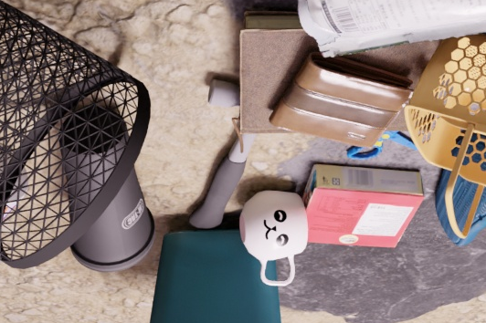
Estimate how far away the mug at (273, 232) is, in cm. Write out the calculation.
Edge pixels: (273, 190), (273, 286)
Physical size parallel to the image plane ≈ 12.3 cm
Size in the image = 286 − 190 = 96 px
Focal length ≈ 840 px
Depth = focal length × physical size / size in the image = 840 × 12.3 / 96 = 107.6 cm
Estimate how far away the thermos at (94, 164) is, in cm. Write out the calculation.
Edge pixels: (96, 104), (111, 271)
Physical size parallel to the image plane ≈ 19.8 cm
Size in the image = √((111 − 96)² + (271 − 104)²) = 168 px
Depth = focal length × physical size / size in the image = 840 × 19.8 / 168 = 99.0 cm
